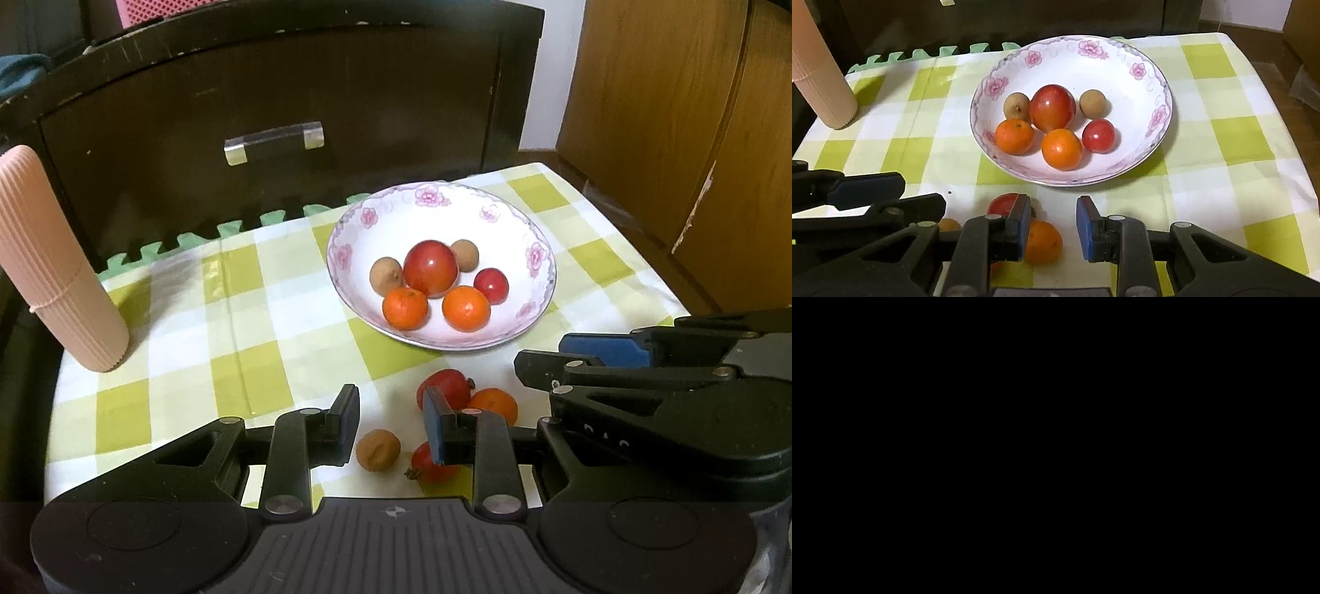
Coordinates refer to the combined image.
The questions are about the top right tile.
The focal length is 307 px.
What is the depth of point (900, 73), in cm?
38.4
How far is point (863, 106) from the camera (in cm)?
35.3
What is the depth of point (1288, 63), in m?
0.680
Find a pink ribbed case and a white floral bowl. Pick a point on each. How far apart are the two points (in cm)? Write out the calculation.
Pink ribbed case: at (806, 61), depth ≈ 24.7 cm
White floral bowl: at (1167, 102), depth ≈ 25.6 cm
Difference across the image ≈ 37.1 cm
Depth difference = 25.6 - 24.7 = 0.9 cm
Straight-line distance = sqrt(difference across the image^2 + depth difference^2) = sqrt(37.1^2 + 0.9^2) = 37.1 cm
